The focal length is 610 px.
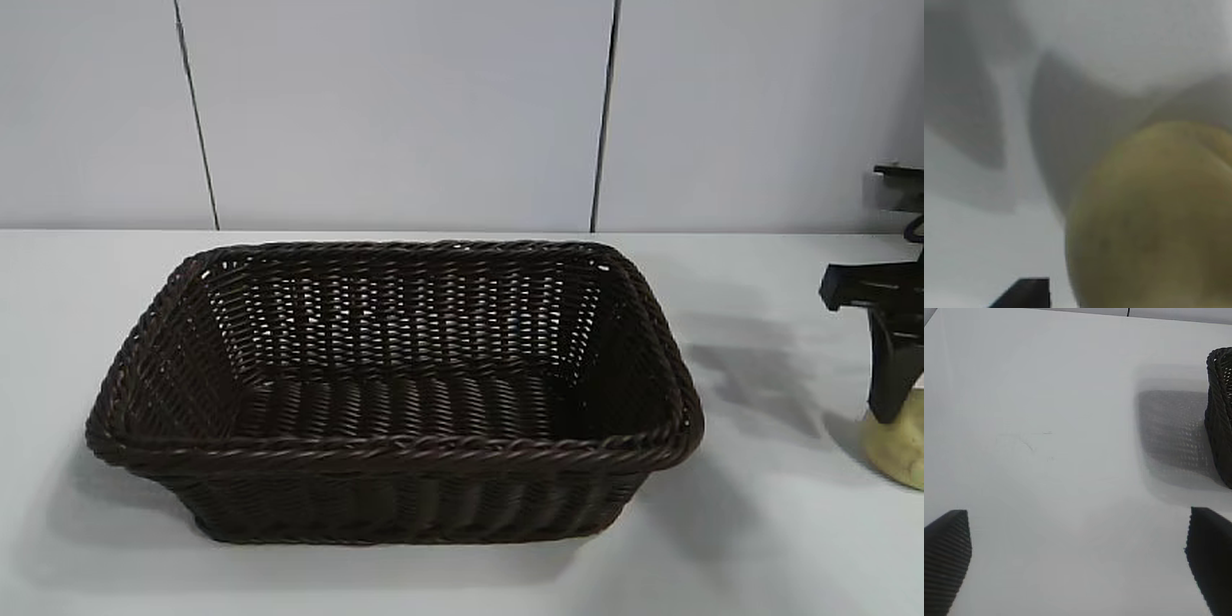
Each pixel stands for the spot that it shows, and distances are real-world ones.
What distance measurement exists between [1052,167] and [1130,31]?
0.137ft

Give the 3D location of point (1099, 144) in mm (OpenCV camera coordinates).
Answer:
(6, -3, 163)

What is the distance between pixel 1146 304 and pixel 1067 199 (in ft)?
0.19

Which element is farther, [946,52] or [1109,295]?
[946,52]

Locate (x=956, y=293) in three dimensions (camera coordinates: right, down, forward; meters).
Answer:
(-0.034, 0.040, 0.183)

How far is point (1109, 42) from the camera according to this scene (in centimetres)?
15.6

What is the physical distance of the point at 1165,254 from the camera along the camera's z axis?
0.373ft

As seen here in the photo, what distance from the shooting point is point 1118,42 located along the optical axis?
0.15m

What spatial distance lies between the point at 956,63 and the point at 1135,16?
0.05m

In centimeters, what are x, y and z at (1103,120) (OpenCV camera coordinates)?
(0.7, -0.9, 16.1)

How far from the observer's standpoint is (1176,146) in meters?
0.13

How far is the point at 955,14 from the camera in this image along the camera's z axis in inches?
6.36

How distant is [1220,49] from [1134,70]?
22 millimetres

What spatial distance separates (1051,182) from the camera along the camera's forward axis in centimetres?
16.9

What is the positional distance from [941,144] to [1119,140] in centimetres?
4.8

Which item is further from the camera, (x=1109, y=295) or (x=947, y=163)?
(x=947, y=163)

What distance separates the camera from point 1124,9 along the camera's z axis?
153mm

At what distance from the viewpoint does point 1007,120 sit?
0.545ft

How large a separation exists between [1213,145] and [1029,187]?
55 millimetres

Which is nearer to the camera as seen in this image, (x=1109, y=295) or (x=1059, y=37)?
(x=1109, y=295)

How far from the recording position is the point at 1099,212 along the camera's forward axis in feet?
0.41
